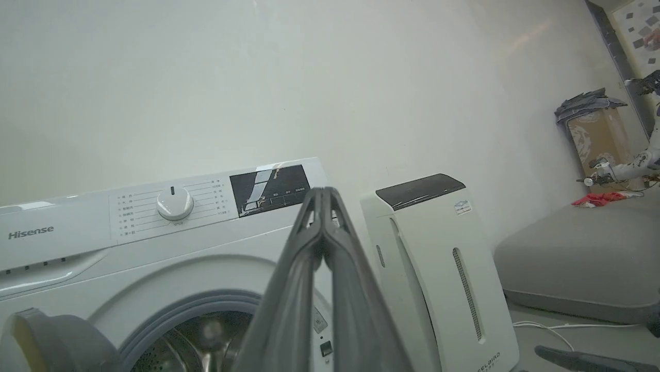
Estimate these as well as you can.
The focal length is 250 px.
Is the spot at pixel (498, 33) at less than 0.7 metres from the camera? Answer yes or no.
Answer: No.
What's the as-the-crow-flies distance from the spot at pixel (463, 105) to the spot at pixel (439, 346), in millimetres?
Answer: ~1305 millimetres
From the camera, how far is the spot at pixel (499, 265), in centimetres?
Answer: 129.5 centimetres, roughly.
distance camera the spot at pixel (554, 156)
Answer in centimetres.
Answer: The depth is 178.0 centimetres.
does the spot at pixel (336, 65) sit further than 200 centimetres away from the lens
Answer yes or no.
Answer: No.
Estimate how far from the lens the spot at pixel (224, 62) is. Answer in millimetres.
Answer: Approximately 1005 millimetres.
